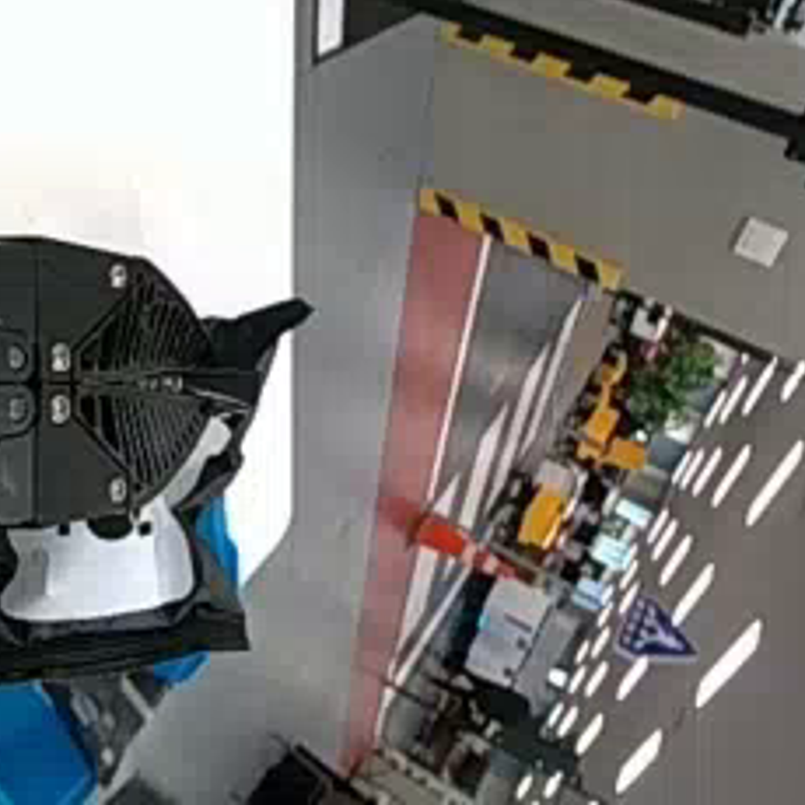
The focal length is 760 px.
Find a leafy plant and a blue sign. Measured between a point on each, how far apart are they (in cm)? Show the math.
Leafy plant: pixel (677, 376), depth: about 1052.8 cm
Blue sign: pixel (652, 638), depth: about 462.9 cm
Difference across the image: about 254.0 cm
Depth difference = 1052.8 - 462.9 = 589.9 cm
Distance = sqrt(difference across the image^2 + depth difference^2) = sqrt(254.0^2 + 589.9^2) = 642.3 cm
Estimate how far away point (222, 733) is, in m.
3.538
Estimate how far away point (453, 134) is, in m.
2.578
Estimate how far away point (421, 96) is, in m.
2.498
